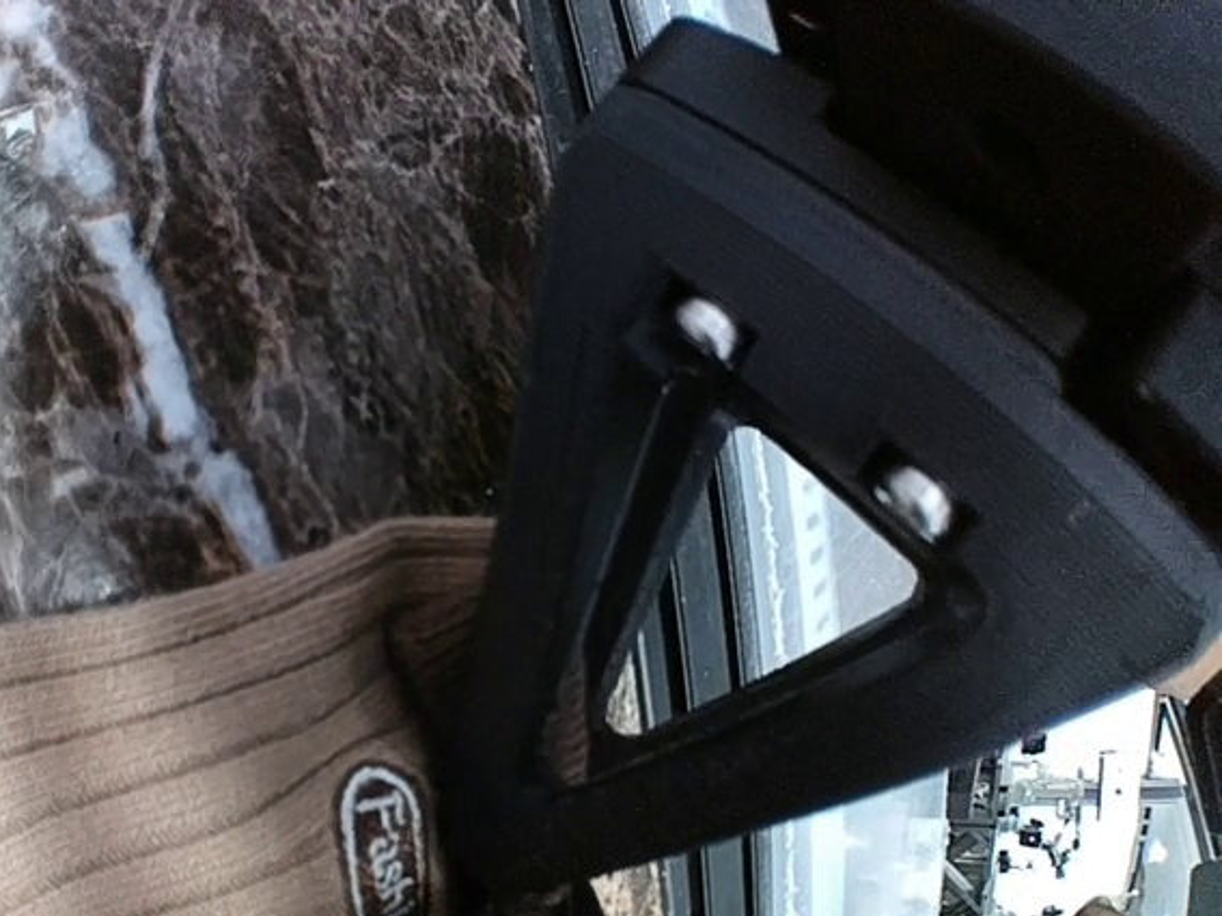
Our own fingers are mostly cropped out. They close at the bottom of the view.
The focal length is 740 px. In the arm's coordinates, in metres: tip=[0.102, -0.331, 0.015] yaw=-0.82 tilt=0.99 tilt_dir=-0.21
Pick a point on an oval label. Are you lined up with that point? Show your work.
Oval label: at (382, 813)
Going straight down, the gripper lands at: (496, 900)
Gap right in the picture ≈ -0.024 m
Gap up in the picture ≈ 0.021 m
Picture right, in the arm's axes = (cos(yaw), sin(yaw)) = (cos(-0.82), sin(-0.82)) = (0.682, -0.731)
Picture up, in the arm's axes = (-sin(yaw), cos(yaw)) = (0.731, 0.682)
Move = gap right × picture right + gap up × picture up = -0.024 × (0.682, -0.731) + 0.021 × (0.731, 0.682) = (-0.001, 0.032) m
Goal = tip + move = (0.102, -0.331) + (-0.001, 0.032) = (0.101, -0.299) m
Distance to move = √((-0.001)² + 0.032²) = 0.032 m
Lined up (within 0.02 m)? 0.032 ≥ 0.02, so no
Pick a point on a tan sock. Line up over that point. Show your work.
Tan sock: at (108, 807)
Going straight down, the gripper lands at: (496, 900)
Gap right in the picture ≈ -0.055 m
Gap up in the picture ≈ 0.028 m
Picture right, in the arm's axes = (cos(yaw), sin(yaw)) = (cos(-0.82), sin(-0.82)) = (0.682, -0.731)
Picture up, in the arm's axes = (-sin(yaw), cos(yaw)) = (0.731, 0.682)
Move = gap right × picture right + gap up × picture up = -0.055 × (0.682, -0.731) + 0.028 × (0.731, 0.682) = (-0.017, 0.059) m
Goal = tip + move = (0.102, -0.331) + (-0.017, 0.059) = (0.085, -0.272) m
Distance to move = √((-0.017)² + 0.059²) = 0.061 m
Lined up to begin with (within 0.02 m)? 0.061 ≥ 0.02, so no
